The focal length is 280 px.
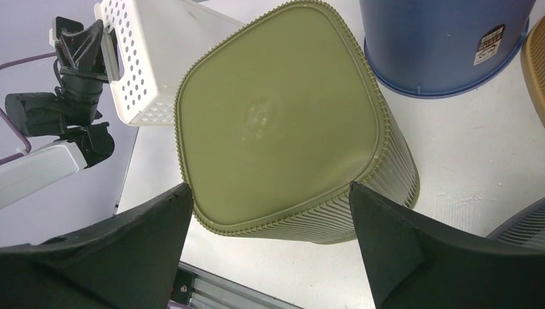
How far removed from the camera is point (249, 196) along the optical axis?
23.6cm

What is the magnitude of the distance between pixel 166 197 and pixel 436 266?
10.0cm

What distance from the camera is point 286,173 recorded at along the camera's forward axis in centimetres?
22.6

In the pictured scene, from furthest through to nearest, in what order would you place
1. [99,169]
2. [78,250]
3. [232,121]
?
[99,169] > [232,121] > [78,250]

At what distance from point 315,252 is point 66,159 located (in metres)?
0.455

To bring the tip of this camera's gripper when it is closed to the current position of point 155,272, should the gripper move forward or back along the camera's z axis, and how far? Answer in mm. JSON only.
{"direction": "back", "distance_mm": 48}

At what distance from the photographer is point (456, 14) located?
0.989ft

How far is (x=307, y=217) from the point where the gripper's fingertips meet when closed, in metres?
0.084

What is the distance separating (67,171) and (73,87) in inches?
5.50

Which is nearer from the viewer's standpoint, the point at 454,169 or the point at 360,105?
the point at 360,105

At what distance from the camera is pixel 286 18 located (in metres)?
0.262

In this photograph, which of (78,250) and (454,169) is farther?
(454,169)

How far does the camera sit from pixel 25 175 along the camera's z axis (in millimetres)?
412

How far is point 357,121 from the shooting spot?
0.686 ft

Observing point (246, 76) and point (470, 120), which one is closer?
point (246, 76)

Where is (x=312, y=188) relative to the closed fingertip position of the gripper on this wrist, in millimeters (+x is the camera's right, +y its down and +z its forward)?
(30, 9, 64)

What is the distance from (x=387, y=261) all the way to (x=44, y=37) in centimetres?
86.6

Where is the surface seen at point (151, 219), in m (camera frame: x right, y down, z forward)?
(-0.044, 0.024, 0.099)

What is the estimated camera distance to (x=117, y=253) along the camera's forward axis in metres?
0.077

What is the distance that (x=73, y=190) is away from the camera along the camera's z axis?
743 millimetres

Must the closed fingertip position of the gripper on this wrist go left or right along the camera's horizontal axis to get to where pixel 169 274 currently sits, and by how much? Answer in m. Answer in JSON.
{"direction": "left", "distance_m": 0.044}

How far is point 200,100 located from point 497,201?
0.431 m

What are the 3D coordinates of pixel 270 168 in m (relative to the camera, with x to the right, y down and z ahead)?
(-0.003, 0.012, 0.234)

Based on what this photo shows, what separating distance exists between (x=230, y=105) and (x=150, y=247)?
7.48 inches

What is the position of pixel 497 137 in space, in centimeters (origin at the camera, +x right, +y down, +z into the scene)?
(33.5, -2.4, 41.4)

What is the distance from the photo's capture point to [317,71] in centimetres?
23.5

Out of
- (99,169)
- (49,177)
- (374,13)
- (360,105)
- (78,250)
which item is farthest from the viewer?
(99,169)
